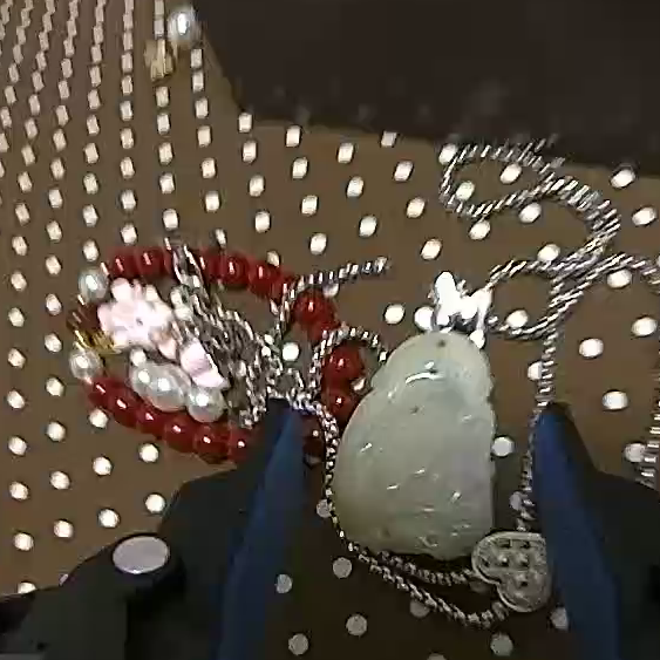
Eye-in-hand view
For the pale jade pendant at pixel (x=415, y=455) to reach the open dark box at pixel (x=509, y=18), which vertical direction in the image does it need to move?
Up.

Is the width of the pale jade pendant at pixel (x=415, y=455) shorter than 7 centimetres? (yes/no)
Yes.

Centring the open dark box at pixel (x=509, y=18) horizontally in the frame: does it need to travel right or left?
Left.

